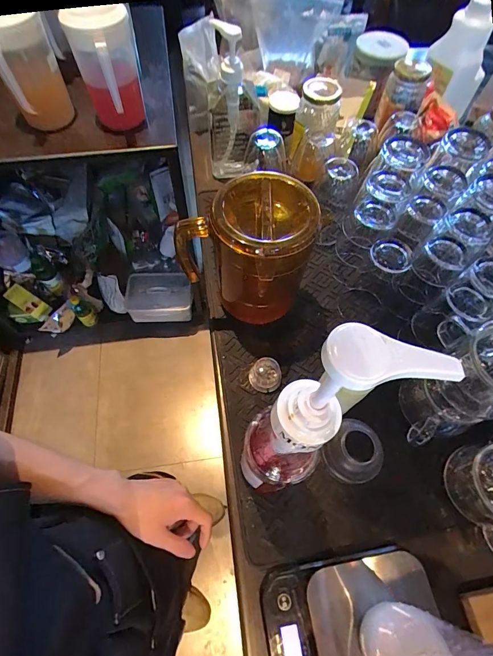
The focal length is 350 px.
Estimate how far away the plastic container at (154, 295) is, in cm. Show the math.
Opposite edges: (124, 298), (193, 298)
Real size ≈ 28.8 cm
Size in pixels = 193 − 124 = 69 px
Distance from the camera = focal length × real size ÷ size in pixels = 350 × 28.8 ÷ 69 = 146.1 cm
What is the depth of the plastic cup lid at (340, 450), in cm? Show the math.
Opposite edges: (351, 418), (351, 484)
Real size ≈ 9.5 cm
Size in pixels = 484 − 418 = 66 px
Distance from the camera = focal length × real size ÷ size in pixels = 350 × 9.5 ÷ 66 = 50.4 cm
